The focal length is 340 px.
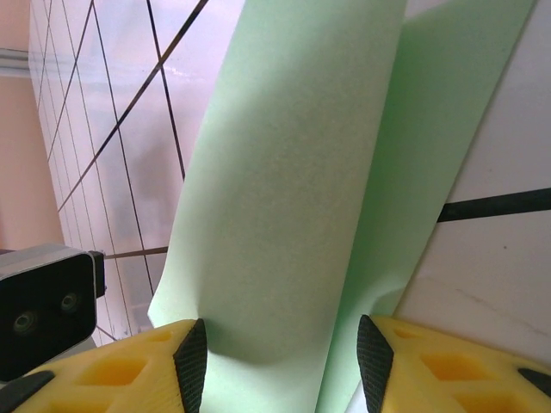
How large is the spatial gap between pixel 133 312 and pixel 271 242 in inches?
10.83

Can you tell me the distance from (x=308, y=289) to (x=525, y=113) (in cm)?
6.1

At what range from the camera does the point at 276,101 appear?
0.084 metres

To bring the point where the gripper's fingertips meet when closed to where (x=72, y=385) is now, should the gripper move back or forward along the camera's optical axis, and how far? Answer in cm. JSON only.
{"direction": "back", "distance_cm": 3.2}

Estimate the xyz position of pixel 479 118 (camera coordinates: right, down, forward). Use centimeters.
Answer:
(4.1, -1.9, 6.8)

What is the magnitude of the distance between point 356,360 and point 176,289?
0.060m

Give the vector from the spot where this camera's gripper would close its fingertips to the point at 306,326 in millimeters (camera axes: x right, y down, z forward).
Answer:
(7, -2, 2)

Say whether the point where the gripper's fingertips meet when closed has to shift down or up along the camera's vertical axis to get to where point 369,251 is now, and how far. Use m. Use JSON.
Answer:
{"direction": "up", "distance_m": 0.023}

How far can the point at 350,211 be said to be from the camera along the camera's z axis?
0.277ft

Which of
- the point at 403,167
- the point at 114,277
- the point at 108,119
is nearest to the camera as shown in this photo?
the point at 403,167

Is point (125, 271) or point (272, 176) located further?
point (125, 271)

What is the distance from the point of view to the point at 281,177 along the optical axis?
8.6cm

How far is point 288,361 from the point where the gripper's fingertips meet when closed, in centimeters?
1.1

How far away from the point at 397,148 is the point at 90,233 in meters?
0.427

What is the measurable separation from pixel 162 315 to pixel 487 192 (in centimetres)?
9.9

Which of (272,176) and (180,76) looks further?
(180,76)

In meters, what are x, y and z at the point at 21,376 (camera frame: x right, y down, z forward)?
(-0.097, 0.064, 0.130)

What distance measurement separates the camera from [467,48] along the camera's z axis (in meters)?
0.068

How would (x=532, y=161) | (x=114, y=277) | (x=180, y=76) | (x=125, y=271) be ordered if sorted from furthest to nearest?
1. (x=114, y=277)
2. (x=125, y=271)
3. (x=180, y=76)
4. (x=532, y=161)

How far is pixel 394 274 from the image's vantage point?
89 mm

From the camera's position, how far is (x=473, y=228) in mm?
72

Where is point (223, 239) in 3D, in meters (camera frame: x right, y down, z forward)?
(-0.014, 0.008, 0.095)

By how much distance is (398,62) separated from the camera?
79 millimetres

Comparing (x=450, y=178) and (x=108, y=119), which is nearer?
(x=450, y=178)

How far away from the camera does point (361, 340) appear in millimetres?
94

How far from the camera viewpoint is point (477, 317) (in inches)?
2.93

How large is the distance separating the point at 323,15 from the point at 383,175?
1.60 inches
